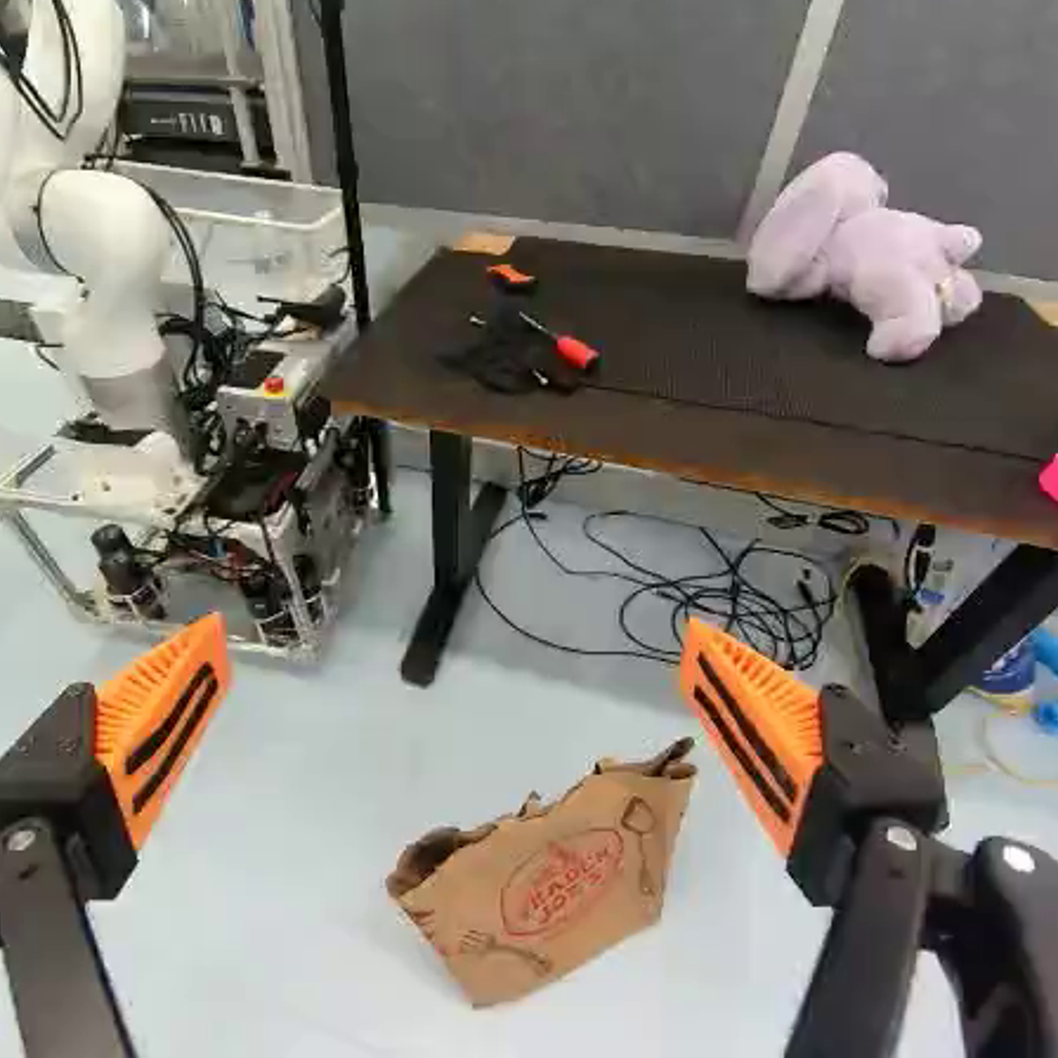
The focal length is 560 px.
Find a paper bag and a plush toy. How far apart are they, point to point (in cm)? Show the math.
Paper bag: at (558, 889), depth ≈ 71.0 cm
Plush toy: at (865, 263), depth ≈ 72.8 cm
Difference across the image ≈ 89.9 cm
Depth difference = 72.8 − 71.0 = 1.8 cm
Total distance = √(difference across the image² + depth difference²) = √(89.9² + 1.8²) = 89.9 cm
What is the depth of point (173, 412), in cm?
81.4
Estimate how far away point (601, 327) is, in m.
0.791
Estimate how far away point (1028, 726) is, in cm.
103.8
